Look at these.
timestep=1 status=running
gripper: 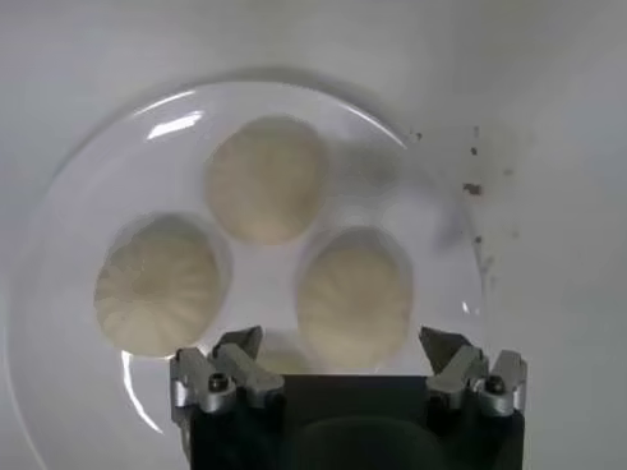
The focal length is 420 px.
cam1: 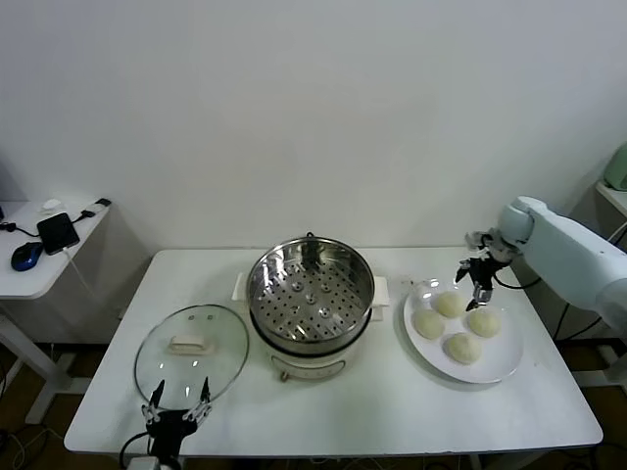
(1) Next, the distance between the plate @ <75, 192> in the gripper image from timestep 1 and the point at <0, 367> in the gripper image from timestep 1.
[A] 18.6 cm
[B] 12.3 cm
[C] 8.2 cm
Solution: [B]
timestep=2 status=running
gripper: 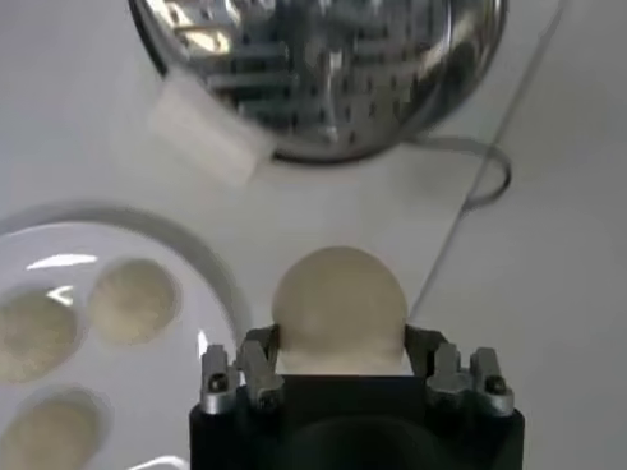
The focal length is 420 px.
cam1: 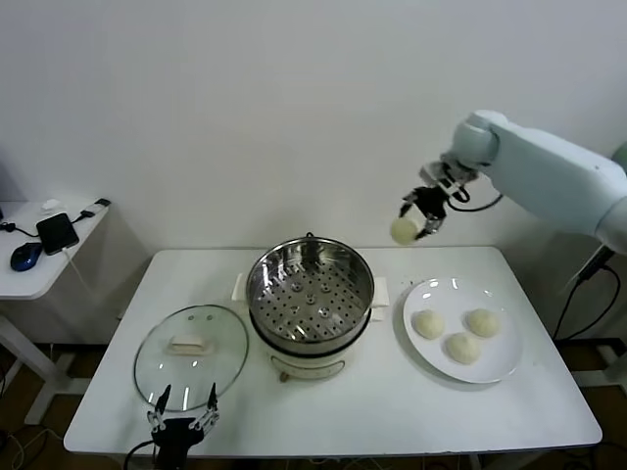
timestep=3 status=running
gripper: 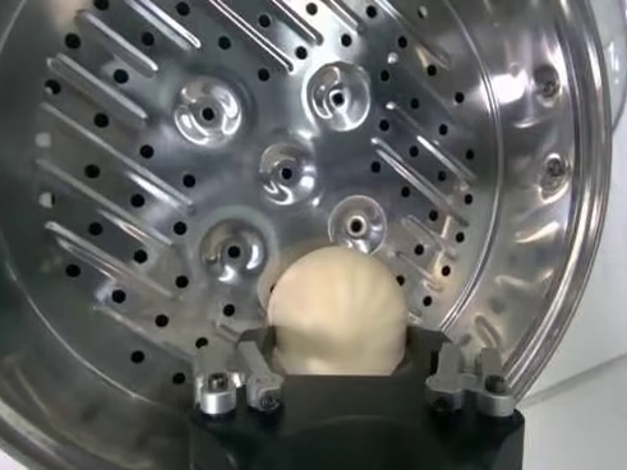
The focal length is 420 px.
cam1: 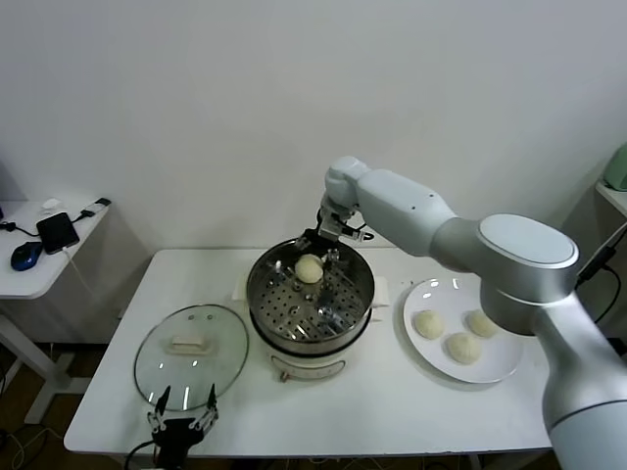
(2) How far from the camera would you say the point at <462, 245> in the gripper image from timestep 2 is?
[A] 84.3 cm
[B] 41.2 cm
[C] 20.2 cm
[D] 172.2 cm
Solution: [B]
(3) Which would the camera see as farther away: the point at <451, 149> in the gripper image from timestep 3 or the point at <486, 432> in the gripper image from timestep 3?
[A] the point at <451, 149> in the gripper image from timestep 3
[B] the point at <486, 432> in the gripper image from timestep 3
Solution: [A]
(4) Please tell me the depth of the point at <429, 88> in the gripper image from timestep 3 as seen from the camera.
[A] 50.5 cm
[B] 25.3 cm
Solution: [B]
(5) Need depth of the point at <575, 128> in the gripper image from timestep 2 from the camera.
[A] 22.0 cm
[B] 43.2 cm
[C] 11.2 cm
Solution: [B]
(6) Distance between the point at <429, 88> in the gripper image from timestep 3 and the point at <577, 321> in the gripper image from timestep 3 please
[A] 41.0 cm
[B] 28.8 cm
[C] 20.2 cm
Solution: [A]
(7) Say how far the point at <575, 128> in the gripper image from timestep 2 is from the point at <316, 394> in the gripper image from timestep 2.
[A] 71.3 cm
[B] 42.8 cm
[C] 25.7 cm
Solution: [B]
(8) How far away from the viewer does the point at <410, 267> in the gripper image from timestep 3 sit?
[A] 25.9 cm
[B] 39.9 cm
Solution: [A]
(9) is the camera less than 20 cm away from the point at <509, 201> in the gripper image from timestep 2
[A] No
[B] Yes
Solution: [A]
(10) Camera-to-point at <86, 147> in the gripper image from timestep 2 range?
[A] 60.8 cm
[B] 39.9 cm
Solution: [B]
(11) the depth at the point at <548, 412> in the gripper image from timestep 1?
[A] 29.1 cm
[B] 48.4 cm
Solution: [A]
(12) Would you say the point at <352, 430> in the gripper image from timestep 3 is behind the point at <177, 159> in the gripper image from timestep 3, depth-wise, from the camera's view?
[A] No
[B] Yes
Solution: [A]
